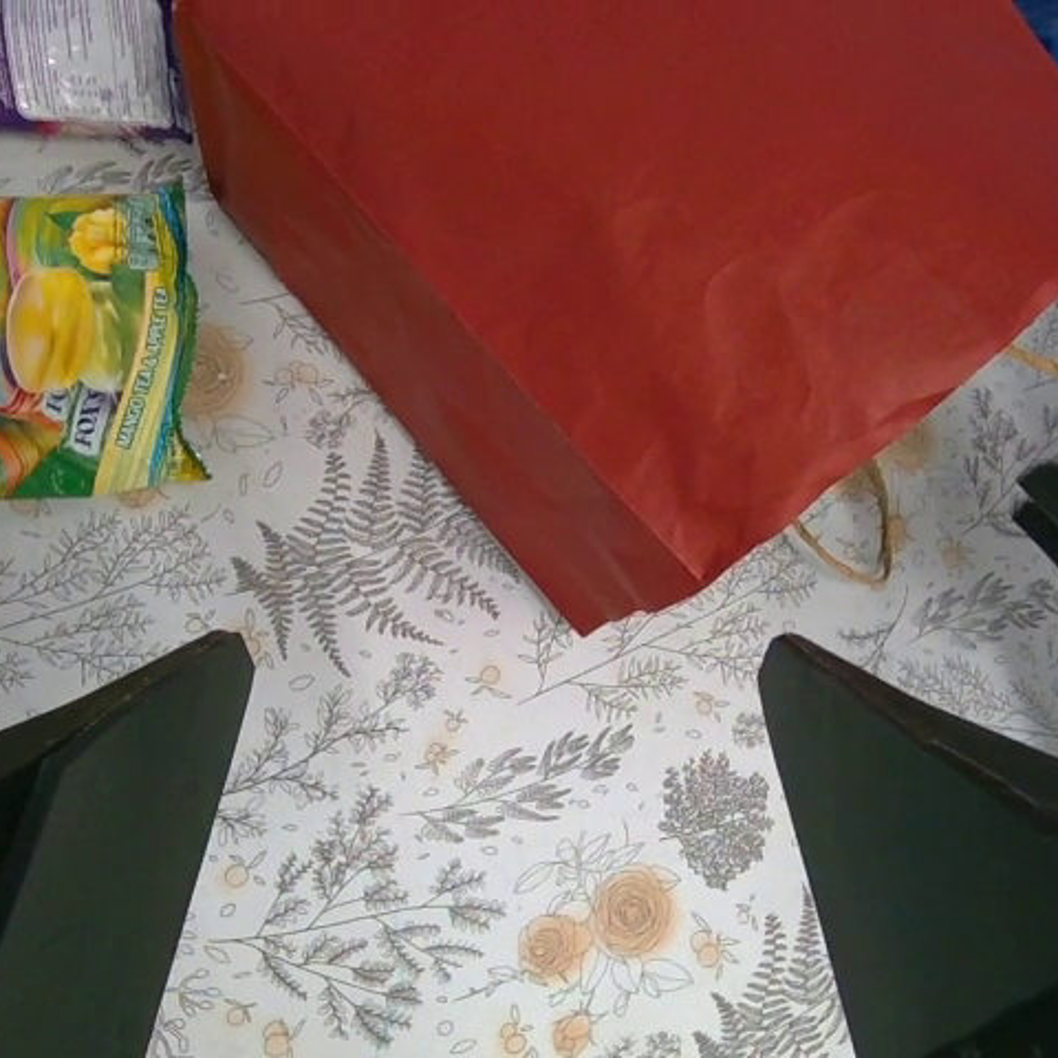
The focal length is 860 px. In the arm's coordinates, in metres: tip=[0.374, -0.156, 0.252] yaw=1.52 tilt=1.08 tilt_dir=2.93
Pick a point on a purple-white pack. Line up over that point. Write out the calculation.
Purple-white pack: pixel (1, 56)
Spot straight below the gripper: (359, 680)
Error right in the picture ≈ -0.158 m
Error up in the picture ≈ 0.251 m
Picture right, in the arm's axes = (cos(yaw), sin(yaw)) = (cos(1.52), sin(1.52)) = (0.051, 0.999)
Picture up, in the arm's axes = (-sin(yaw), cos(yaw)) = (-0.999, 0.051)
Move = error right × picture right + error up × picture up = -0.158 × (0.051, 0.999) + 0.251 × (-0.999, 0.051) = (-0.259, -0.145) m
New position = tip + move = (0.374, -0.156) + (-0.259, -0.145) = (0.115, -0.301) m
Length of the move = √((-0.259)² + (-0.145)²) = 0.297 m
Lined up already (within 0.02 m)? 0.297 ≥ 0.02, so no
